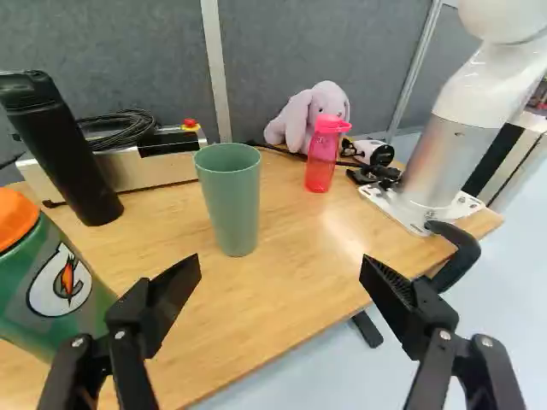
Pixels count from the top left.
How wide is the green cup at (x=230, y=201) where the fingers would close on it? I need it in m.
0.072

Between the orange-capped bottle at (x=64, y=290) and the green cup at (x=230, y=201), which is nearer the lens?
orange-capped bottle

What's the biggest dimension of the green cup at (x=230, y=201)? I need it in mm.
176

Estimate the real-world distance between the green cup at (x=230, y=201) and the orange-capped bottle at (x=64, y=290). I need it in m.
0.167

